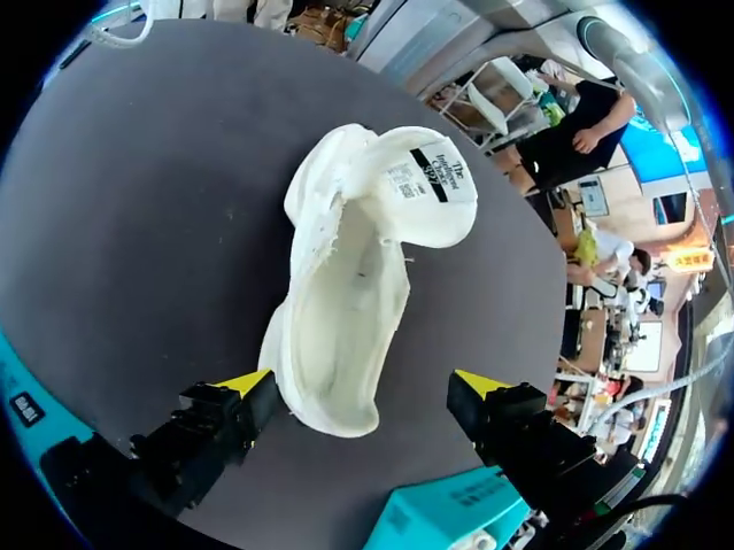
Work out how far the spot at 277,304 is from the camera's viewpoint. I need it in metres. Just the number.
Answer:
0.224
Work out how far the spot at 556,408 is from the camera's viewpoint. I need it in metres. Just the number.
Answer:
1.830
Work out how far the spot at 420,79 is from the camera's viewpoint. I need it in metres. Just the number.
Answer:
0.544
